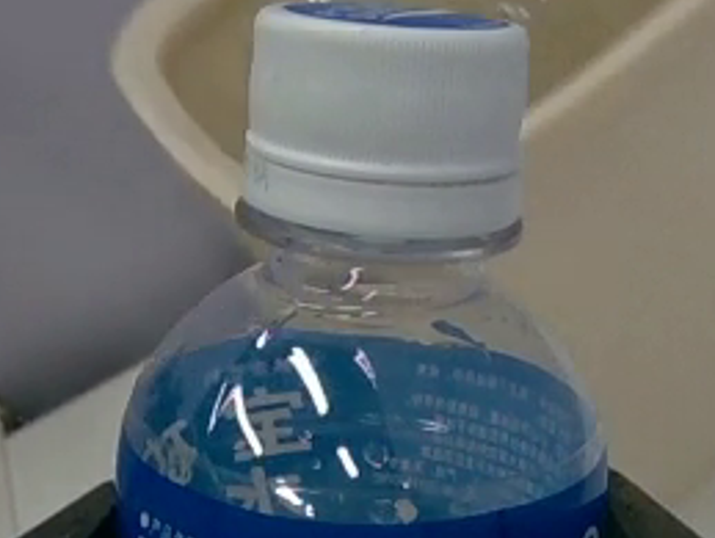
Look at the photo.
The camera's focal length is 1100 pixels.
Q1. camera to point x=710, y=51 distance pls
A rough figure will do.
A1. 34 cm

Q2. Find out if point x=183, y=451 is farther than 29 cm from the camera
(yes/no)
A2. No

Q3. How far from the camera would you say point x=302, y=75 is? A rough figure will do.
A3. 12 cm

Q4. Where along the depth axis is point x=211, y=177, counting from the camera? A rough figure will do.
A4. 39 cm

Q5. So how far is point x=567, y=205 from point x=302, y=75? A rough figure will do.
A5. 23 cm

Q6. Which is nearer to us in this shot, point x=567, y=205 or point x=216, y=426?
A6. Point x=216, y=426

